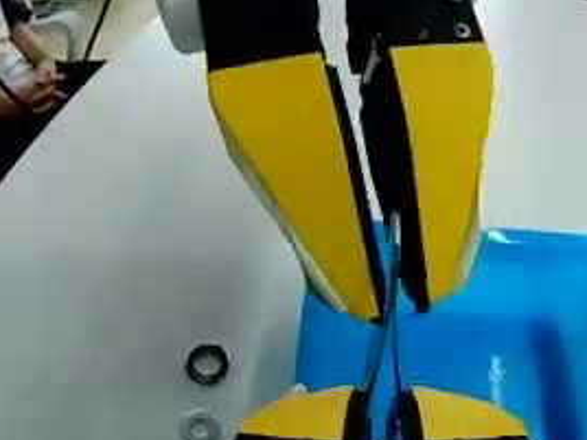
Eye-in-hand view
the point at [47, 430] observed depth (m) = 0.167
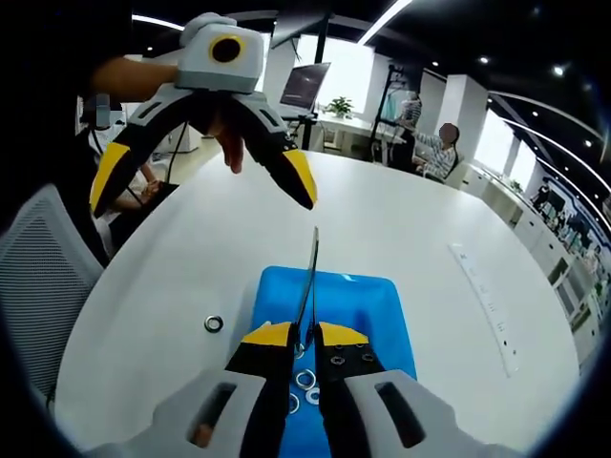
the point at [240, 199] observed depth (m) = 0.352
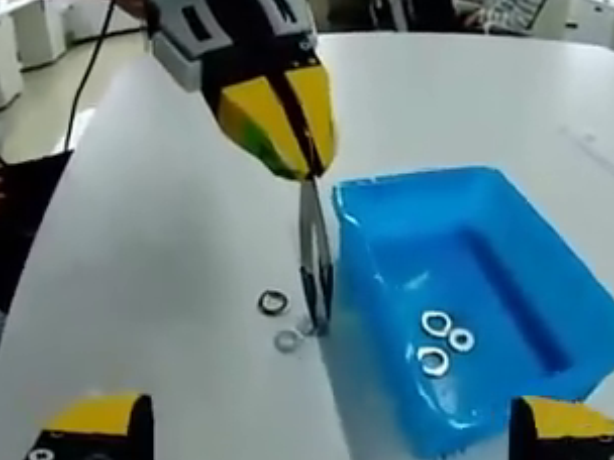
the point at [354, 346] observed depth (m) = 0.233
